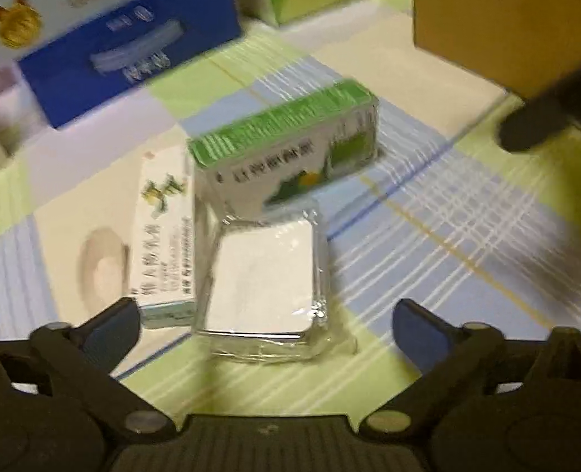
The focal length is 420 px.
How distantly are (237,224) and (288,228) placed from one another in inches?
1.40

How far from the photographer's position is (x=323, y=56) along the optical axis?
0.379 m

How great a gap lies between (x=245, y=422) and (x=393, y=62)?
1.210ft

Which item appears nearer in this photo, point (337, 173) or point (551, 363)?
point (551, 363)

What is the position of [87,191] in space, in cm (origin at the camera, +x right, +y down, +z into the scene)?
(-16.1, -3.4, 30.3)

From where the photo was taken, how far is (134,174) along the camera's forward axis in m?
0.308

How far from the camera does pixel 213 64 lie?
39.3 cm

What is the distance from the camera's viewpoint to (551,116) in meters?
0.111

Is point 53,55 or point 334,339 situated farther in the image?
point 53,55

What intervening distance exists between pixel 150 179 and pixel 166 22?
0.200 meters

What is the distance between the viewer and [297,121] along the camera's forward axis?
0.769ft

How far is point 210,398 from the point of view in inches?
7.88

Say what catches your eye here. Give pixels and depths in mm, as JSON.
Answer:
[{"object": "dark blue carton", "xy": [126, 30], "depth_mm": 340}, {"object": "narrow white medicine box", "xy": [165, 237], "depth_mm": 231}, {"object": "white insert", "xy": [266, 287], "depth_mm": 198}, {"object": "pale spoon", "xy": [98, 259], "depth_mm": 241}, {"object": "green carton", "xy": [288, 147], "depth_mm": 236}, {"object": "open cardboard box", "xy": [522, 3], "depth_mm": 248}]

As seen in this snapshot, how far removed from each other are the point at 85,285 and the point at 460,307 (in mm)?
220

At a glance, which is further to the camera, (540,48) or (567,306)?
(540,48)

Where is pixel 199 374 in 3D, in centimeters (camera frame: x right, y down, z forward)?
(-4.7, 7.4, 20.9)

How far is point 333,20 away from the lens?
42.5cm

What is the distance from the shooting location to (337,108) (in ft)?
0.784
